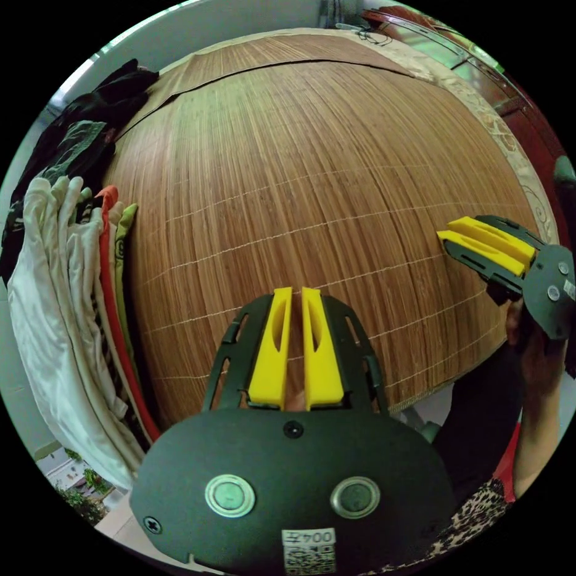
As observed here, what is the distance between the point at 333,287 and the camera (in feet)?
0.80

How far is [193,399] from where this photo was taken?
253mm

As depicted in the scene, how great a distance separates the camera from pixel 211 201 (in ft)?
0.88

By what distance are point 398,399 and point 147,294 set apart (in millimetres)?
493

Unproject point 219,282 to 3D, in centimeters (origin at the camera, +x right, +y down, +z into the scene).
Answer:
(-10.7, -0.9, 25.9)

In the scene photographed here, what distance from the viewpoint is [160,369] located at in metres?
0.27

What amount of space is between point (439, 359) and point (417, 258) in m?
0.18

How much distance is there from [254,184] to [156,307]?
278 millimetres

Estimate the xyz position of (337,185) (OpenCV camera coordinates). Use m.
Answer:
(0.080, -0.169, 0.253)

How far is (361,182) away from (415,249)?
0.472ft

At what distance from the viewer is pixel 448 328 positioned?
0.22 m

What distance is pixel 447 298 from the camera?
0.735 ft

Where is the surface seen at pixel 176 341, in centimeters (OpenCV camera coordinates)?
(-19.5, 9.2, 25.9)

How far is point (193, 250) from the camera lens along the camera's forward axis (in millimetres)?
265

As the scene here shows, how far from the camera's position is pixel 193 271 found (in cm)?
26.3

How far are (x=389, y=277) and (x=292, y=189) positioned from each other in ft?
0.68

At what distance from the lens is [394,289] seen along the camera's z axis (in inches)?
9.30

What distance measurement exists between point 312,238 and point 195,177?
0.26 metres
